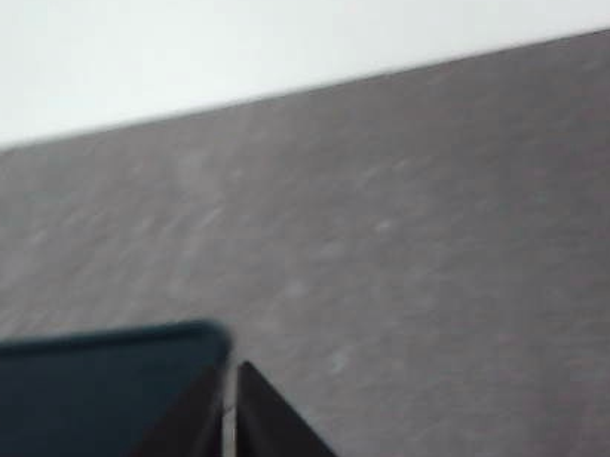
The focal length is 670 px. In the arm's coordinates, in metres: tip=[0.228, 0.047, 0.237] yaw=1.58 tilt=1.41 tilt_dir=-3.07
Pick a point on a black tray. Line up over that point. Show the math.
Black tray: pixel (23, 441)
Where the gripper would land: below the picture
Offset right in the picture ~ -0.204 m
Offset up in the picture ~ 0.204 m
Picture right, in the arm's axes = (cos(yaw), sin(yaw)) = (cos(1.58), sin(1.58)) = (-0.009, 1.000)
Picture up, in the arm's axes = (-sin(yaw), cos(yaw)) = (-1.000, -0.009)
Move = offset right * picture right + offset up * picture up = -0.204 * (-0.009, 1.000) + 0.204 * (-1.000, -0.009) = (-0.202, -0.206) m
Target = tip + move = (0.228, 0.047) + (-0.202, -0.206) = (0.026, -0.159) m
Distance to move = sqrt((-0.202)**2 + (-0.206)**2) = 0.289 m
Lined up to begin with (within 0.02 m)? 0.289 >= 0.02, so no
